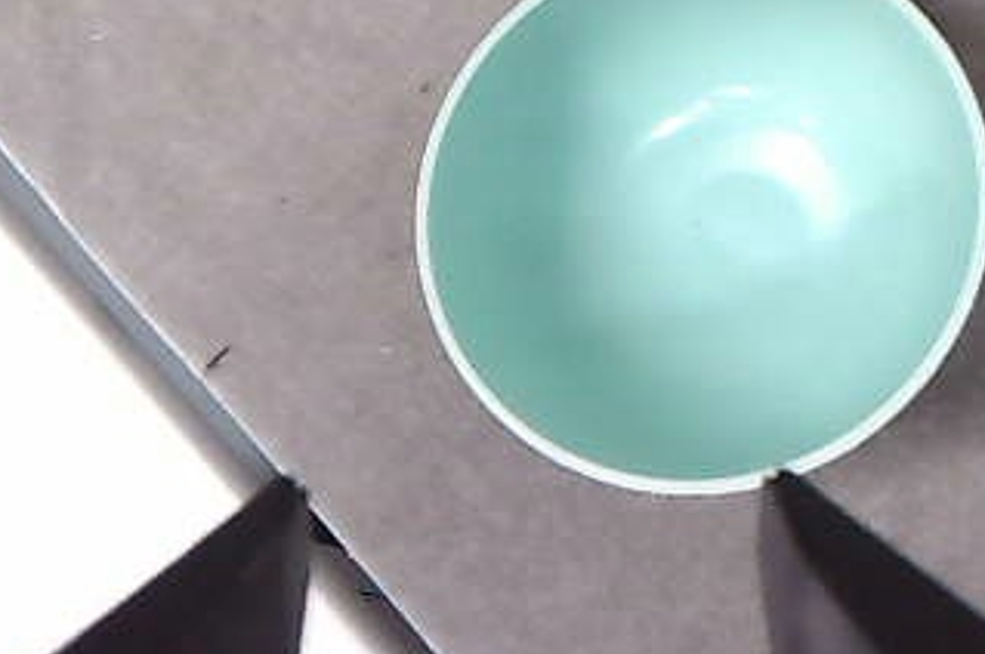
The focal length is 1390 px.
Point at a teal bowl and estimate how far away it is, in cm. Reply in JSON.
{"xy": [705, 198], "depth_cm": 33.9}
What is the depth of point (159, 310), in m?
0.382
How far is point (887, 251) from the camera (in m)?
0.314
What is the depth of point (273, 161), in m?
0.384
